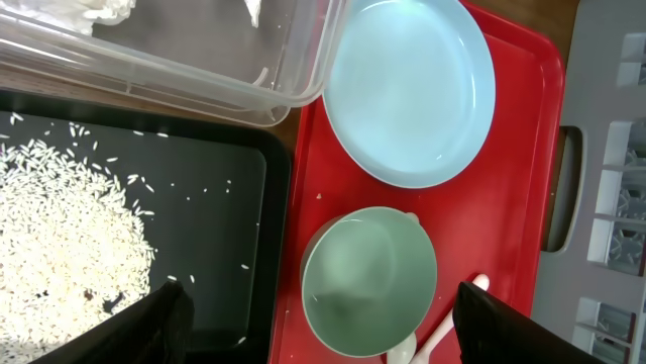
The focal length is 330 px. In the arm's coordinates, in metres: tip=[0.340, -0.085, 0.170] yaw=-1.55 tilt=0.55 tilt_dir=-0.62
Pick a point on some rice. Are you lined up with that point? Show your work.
Rice: pixel (61, 242)
Going straight down, the gripper lands at: (245, 219)
Offset right in the picture ≈ -0.123 m
Offset up in the picture ≈ -0.011 m
Picture right, in the arm's axes = (cos(yaw), sin(yaw)) = (cos(-1.55), sin(-1.55)) = (0.021, -1.000)
Picture up, in the arm's axes = (-sin(yaw), cos(yaw)) = (1.000, 0.021)
Move = offset right × picture right + offset up × picture up = -0.123 × (0.021, -1.000) + (-0.011) × (1.000, 0.021) = (-0.014, 0.123) m
Goal = tip + move = (0.340, -0.085) + (-0.014, 0.123) = (0.326, 0.038) m
Distance to move = √((-0.014)² + 0.123²) = 0.124 m
Lined up (within 0.02 m)? 0.124 ≥ 0.02, so no
